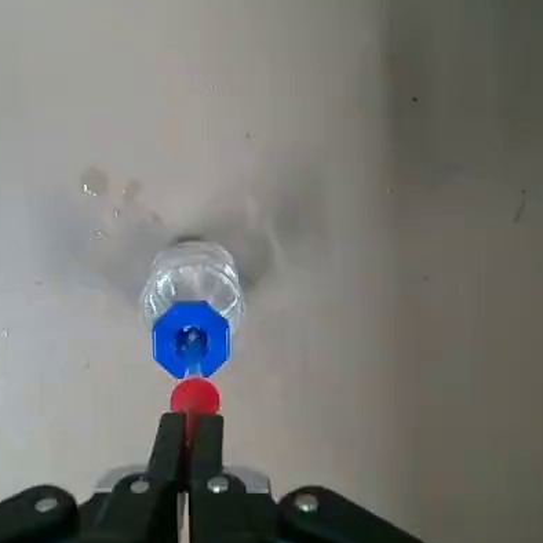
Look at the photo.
The bottle located at (x=192, y=295) sits 11 cm from the gripper's fingertips.
